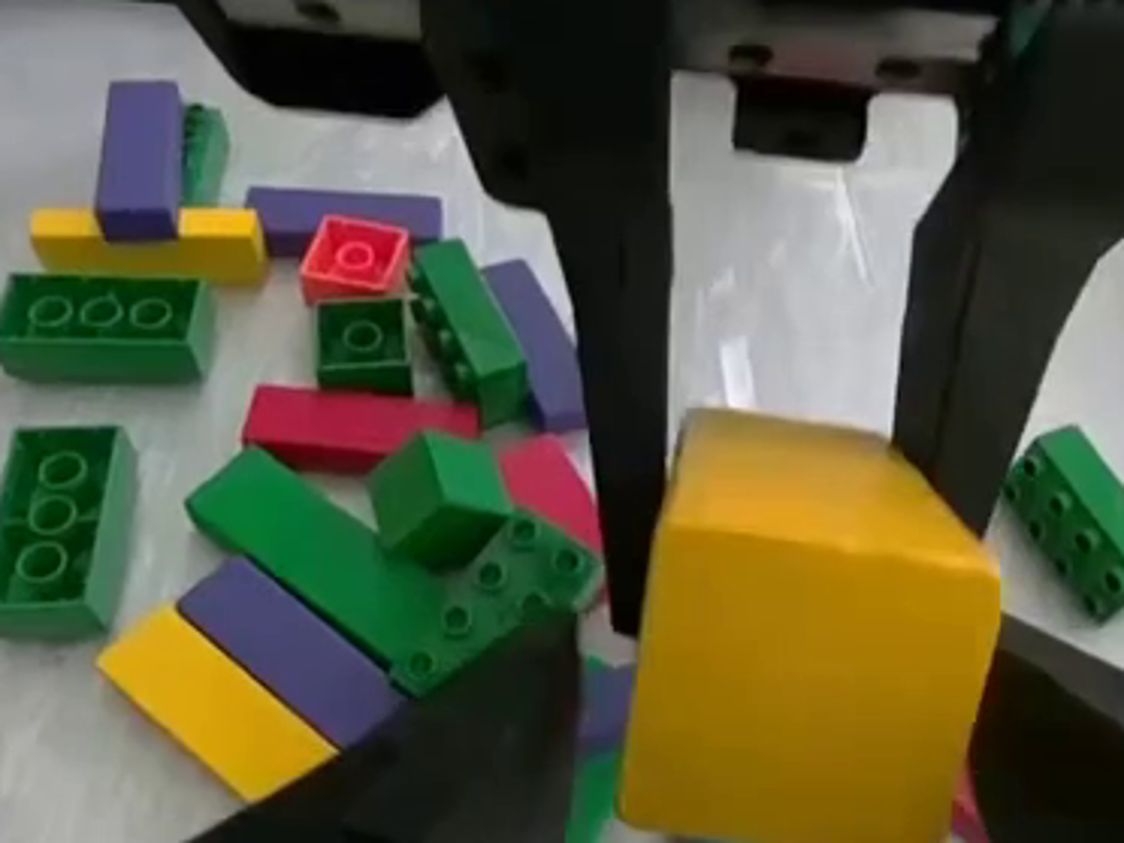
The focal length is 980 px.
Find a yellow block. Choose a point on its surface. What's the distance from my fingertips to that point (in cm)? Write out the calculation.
Where the fingertips would meet: pixel (758, 660), depth ≈ 10.9 cm
Yellow block: pixel (811, 642), depth ≈ 9.1 cm
Forward = object depth - fingertip depth = 9.1 - 10.9 = -1.8 cm
Right of the fingertips ≈ 0.3 cm
Down from the fingertips ≈ -0.5 cm
Total distance = √(forward² + right² + down²) = √((-1.8)² + 0.3² + (-0.5)²) = 1.9 cm
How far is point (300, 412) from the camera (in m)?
0.34
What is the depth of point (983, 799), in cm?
9.6
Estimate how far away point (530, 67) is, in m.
0.12
